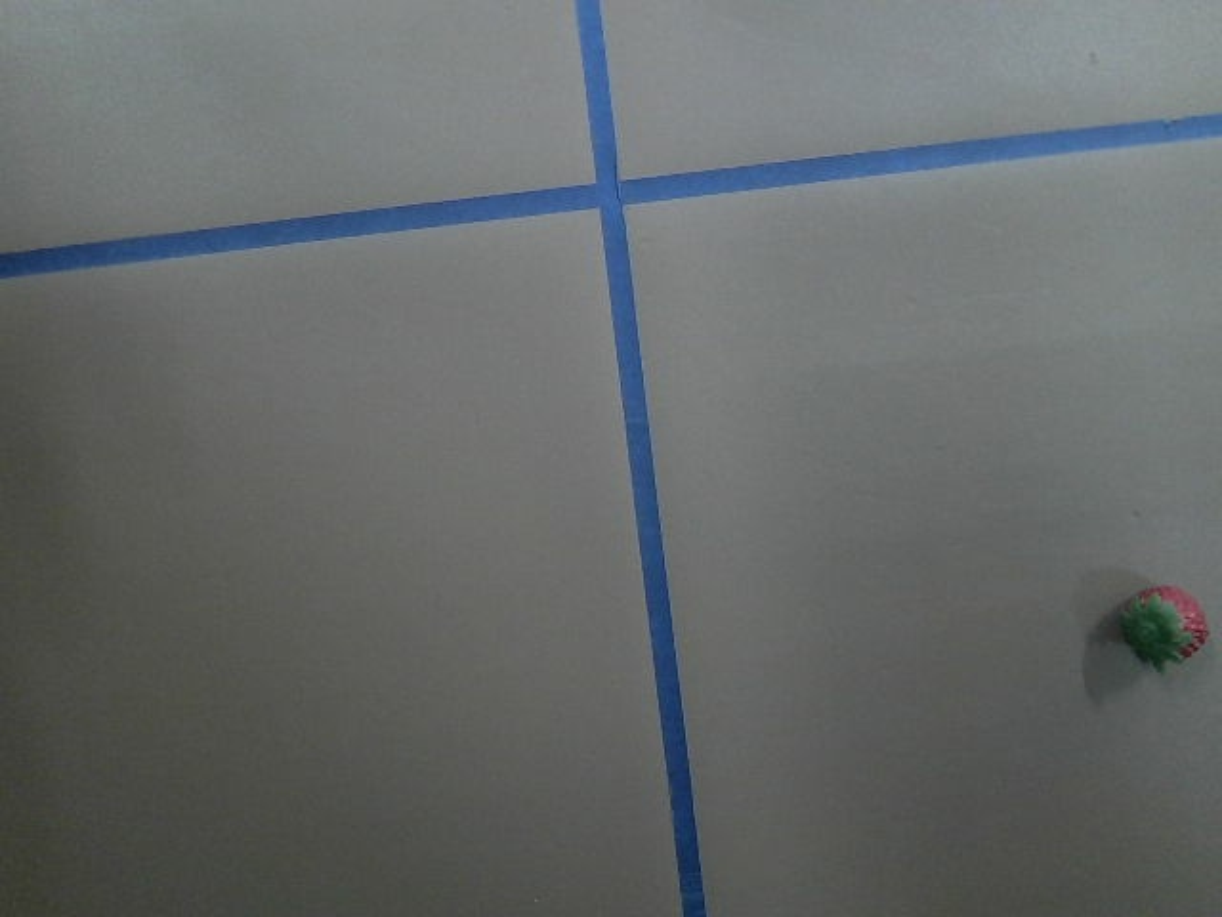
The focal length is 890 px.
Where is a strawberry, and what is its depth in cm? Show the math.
Pixel: (1165, 625)
Endpoints: (1146, 589), (1181, 659)
Size in pixels = sqrt((1181 - 1146)**2 + (659 - 589)**2) = 78 px
Real size ~ 3.0 cm
Depth = focal length * real size / size in pixels = 890 * 3.0 / 78 = 34.2 cm
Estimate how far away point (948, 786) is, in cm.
38.2
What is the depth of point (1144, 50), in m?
0.367
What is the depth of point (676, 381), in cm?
37.1
